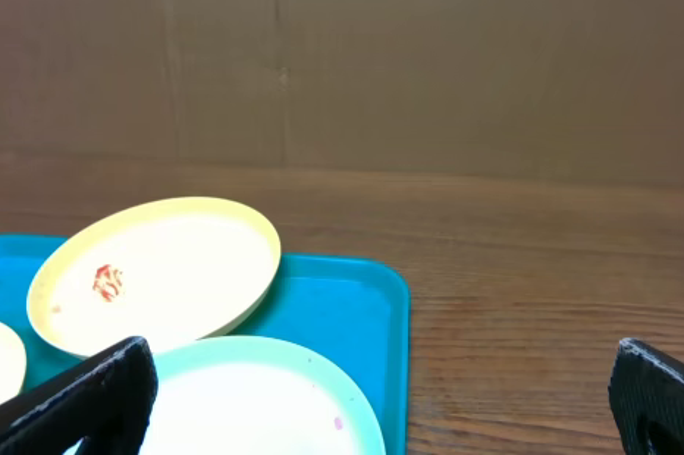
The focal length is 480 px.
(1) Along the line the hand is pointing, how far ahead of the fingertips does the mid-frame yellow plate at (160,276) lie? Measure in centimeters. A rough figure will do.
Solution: 26
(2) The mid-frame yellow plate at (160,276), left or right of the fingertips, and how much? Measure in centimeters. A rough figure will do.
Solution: left by 19
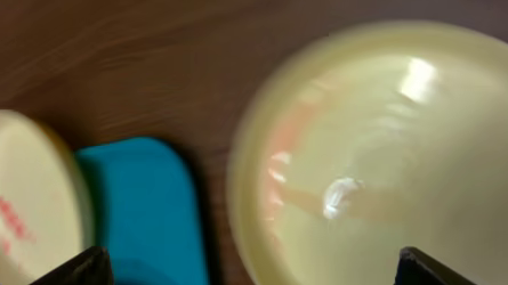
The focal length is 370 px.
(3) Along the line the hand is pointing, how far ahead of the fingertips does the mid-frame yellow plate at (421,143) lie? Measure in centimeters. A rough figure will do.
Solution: 10
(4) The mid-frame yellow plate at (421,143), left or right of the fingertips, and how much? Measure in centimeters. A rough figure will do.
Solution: right by 9
